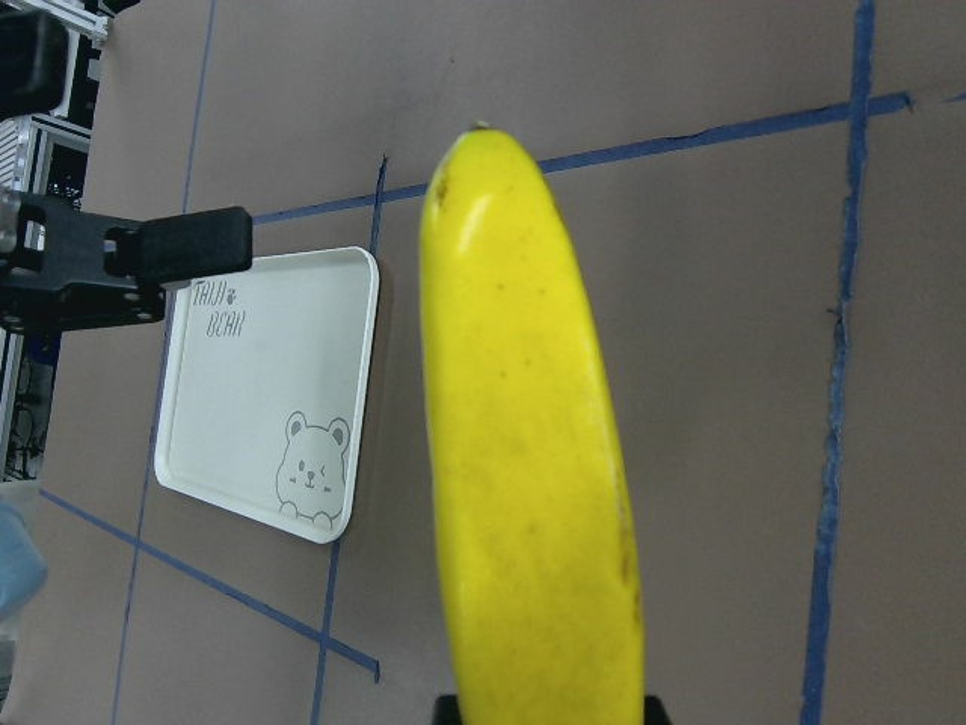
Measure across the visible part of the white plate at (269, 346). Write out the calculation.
True span ~ 26.8 cm
Opposite edges: (248, 515), (281, 256)
Apparent span = sqrt((281 - 248)**2 + (515 - 256)**2) = 261 px
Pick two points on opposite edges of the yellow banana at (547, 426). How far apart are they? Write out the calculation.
True span ~ 3.3 cm
Opposite edges: (430, 436), (613, 422)
Apparent span = sqrt((613 - 430)**2 + (436 - 422)**2) = 184 px
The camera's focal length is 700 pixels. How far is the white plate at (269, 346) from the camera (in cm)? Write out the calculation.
Depth = focal length * true span / apparent span = 700 * 26.8 / 261 = 71.9 cm
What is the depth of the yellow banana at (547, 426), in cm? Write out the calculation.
Depth = focal length * true span / apparent span = 700 * 3.3 / 184 = 12.6 cm
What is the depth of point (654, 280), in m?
0.442
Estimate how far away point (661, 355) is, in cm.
43.2
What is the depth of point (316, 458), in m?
0.652
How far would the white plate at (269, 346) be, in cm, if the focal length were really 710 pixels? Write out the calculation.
Depth = focal length * true span / apparent span = 710 * 26.8 / 261 = 72.9 cm
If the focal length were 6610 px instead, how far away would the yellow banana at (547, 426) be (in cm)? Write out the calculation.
Depth = focal length * true span / apparent span = 6610 * 3.3 / 184 = 118.5 cm
